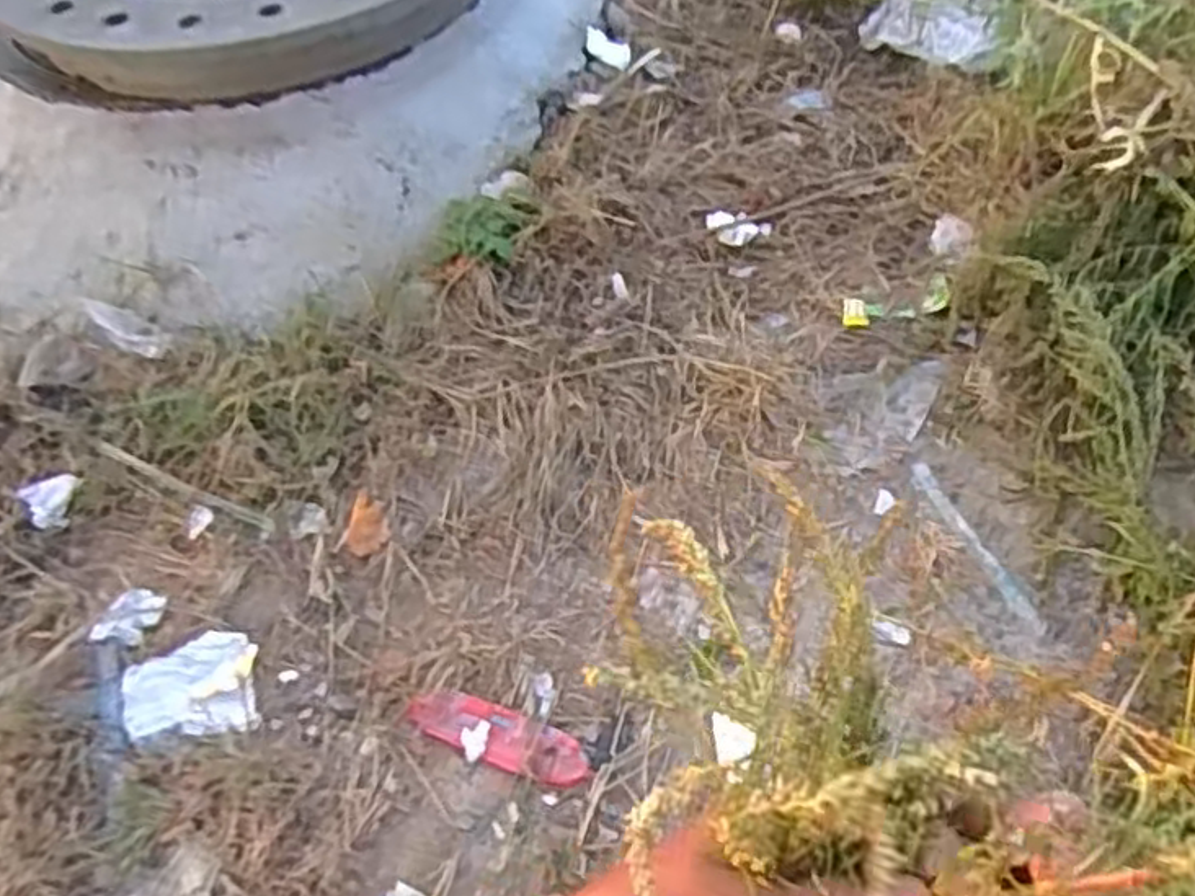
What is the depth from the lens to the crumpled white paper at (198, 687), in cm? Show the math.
Opposite edges: (120, 689), (254, 689)
True size parallel to the image plane ≈ 13.4 cm
Size in the image = 254 - 120 = 134 px
Focal length ≈ 1010 px
Distance = focal length · true size / size in the image = 1010 · 13.4 / 134 = 101.0 cm
